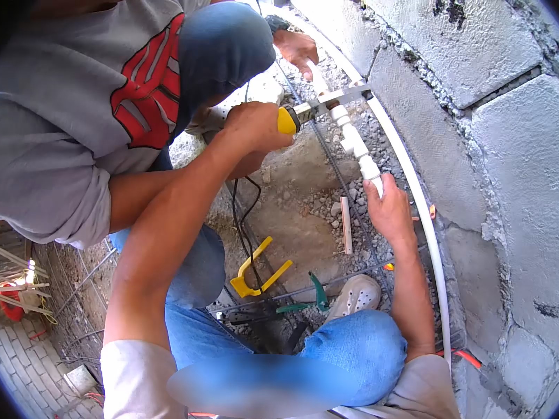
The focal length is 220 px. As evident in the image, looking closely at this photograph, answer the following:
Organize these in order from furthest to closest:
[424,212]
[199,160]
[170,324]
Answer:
[424,212] > [170,324] > [199,160]

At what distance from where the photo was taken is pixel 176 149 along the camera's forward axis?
64.0 centimetres

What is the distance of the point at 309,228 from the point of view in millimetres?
578

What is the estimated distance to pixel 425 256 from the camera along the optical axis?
53.4 cm

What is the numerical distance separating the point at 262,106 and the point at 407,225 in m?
0.306

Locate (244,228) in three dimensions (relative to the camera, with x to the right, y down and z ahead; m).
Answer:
(-0.098, 0.052, 0.597)

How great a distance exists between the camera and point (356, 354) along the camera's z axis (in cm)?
18.7

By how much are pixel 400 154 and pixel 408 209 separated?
16.4 cm

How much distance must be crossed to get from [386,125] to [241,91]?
0.423 m

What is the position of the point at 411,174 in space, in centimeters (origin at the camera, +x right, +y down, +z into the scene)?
(30.0, -8.2, 42.0)

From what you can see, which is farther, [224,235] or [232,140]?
[224,235]

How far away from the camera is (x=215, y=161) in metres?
0.248

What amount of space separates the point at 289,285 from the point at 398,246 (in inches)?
14.44

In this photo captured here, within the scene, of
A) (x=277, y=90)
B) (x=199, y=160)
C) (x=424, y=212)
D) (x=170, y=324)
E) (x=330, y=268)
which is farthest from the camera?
(x=330, y=268)

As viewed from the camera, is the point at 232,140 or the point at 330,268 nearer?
the point at 232,140

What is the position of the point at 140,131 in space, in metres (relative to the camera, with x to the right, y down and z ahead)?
(-0.201, -0.112, 0.248)

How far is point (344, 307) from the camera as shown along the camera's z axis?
53.0cm

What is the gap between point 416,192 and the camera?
1.383ft

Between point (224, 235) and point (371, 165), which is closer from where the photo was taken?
point (371, 165)

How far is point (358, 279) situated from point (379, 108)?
441 mm

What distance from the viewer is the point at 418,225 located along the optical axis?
509 mm

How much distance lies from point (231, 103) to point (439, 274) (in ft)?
2.359

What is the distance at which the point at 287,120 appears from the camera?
34.4cm
